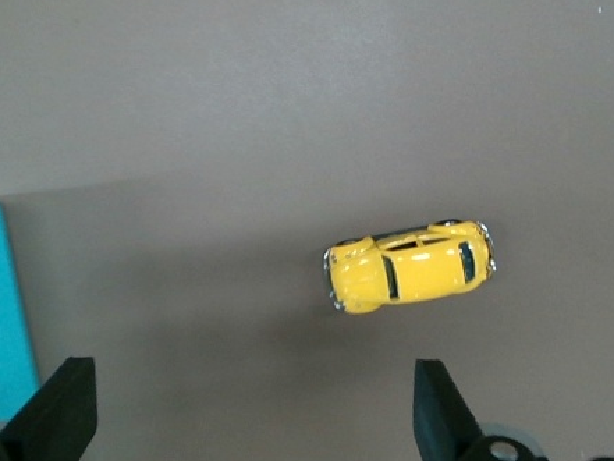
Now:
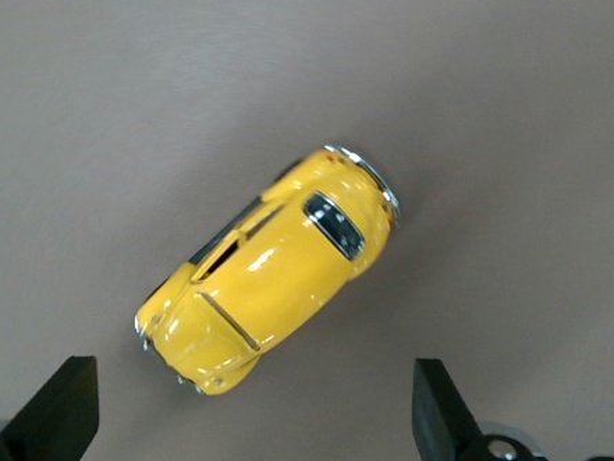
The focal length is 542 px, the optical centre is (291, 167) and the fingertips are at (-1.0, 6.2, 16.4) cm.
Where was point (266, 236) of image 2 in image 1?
[432, 248]
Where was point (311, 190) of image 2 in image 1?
[464, 238]
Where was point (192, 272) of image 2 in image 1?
[377, 243]
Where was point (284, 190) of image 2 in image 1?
[445, 230]
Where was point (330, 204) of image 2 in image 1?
[469, 250]
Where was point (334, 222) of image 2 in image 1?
[467, 259]
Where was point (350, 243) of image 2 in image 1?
[468, 273]
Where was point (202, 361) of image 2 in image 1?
[361, 290]
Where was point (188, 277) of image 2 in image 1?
[374, 244]
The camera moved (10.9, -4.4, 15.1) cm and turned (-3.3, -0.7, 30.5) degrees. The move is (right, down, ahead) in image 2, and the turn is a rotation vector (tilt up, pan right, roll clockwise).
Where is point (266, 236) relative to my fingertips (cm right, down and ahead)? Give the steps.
In image 1: (432, 248)
Lens distortion: small
Corrected for the turn = (432, 248) rotated by (3.3, 0.7, -30.5) degrees = (452, 134)
Parallax in x = 452 - 266 = 186 px
Pixels from centre = 452 - 291 = 161 px
Depth = (focal length * move right - pixels from centre * move ahead) / parallax = (542 * 10.9 - 161 * 15.1) / 186 = (5907.8 - 2431.1) / 186 = 3476.7 / 186 = 18.7 cm
Right of the camera = (x - centre x) * depth / focal length = (266 - 291) * 18.7 / 542 = -0.9 cm
Down from the camera = (y - centre y) * depth / focal length = (236 - 167) * 18.7 / 542 = 2.4 cm
From the fingertips = (right, down, depth) - fingertips = (-0.9, 2.4, 18.7) - (-1.0, 6.2, 16.4) = (0.1, -3.8, 2.3) cm
Between the fingers? no
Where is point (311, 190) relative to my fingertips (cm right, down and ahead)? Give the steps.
In image 1: (464, 238)
Lens distortion: small
Corrected for the turn = (464, 238) rotated by (3.3, 0.7, -30.5) degrees = (475, 109)
Parallax in x = 475 - 311 = 164 px
Pixels from centre = 475 - 291 = 184 px
Depth = (focal length * move right - pixels from centre * move ahead) / parallax = (542 * 10.9 - 184 * 15.1) / 164 = (5907.8 - 2778.4) / 164 = 3129.4 / 164 = 19.1 cm
Right of the camera = (x - centre x) * depth / focal length = (311 - 291) * 19.1 / 542 = 0.7 cm
Down from the camera = (y - centre y) * depth / focal length = (190 - 167) * 19.1 / 542 = 0.8 cm
From the fingertips = (right, down, depth) - fingertips = (0.7, 0.8, 19.1) - (-1.0, 6.2, 16.4) = (1.7, -5.4, 2.7) cm
Between the fingers? no
